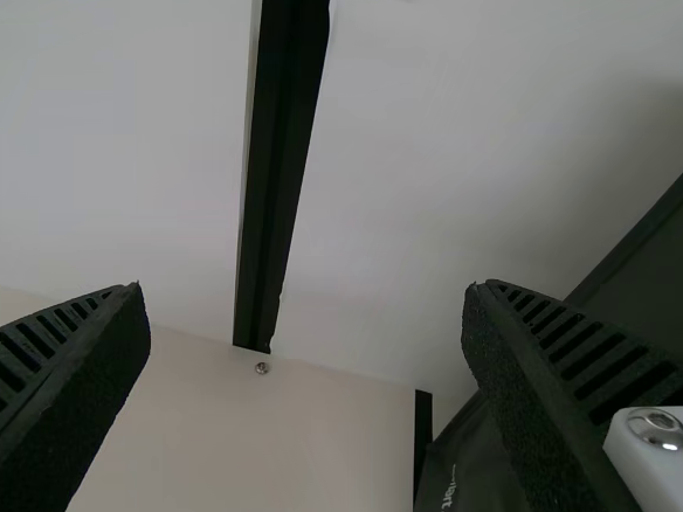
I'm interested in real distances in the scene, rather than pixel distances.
Input: The spot at column 426, row 36 from the spot at column 391, row 116, distance? Reply in plain English.
Output: About 0.050 metres, straight-line.
Input: The spot at column 266, row 401 from the spot at column 178, row 150, distance? Reply in plain English.
Output: About 0.242 metres, straight-line.
Input: The spot at column 329, row 396 from the spot at column 81, row 229, distance? Reply in plain English.
Output: About 0.271 metres, straight-line.
Input: Give me the range from the camera to the spot at column 266, row 401. Reply in plain English.
Output: Around 0.432 metres.
Input: Work out how far the spot at column 81, row 229 is from the camera's viewpoint. Reply in plain English.
Output: I'd say 0.387 metres.
